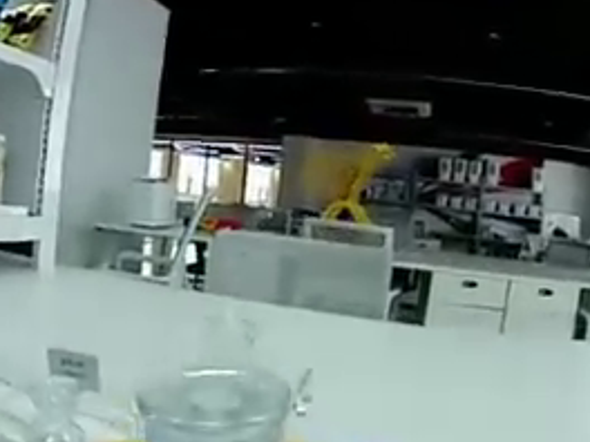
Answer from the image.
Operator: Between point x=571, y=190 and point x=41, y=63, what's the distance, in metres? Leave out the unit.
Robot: 5.84
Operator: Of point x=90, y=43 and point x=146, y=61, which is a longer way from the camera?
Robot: point x=146, y=61
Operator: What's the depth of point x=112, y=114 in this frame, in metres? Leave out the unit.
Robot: 3.13
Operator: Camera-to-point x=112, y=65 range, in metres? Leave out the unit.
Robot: 3.08
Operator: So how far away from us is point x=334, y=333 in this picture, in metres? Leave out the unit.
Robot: 0.88
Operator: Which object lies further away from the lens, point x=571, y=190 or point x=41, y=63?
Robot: point x=571, y=190
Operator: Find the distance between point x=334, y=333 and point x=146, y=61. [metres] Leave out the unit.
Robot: 3.22
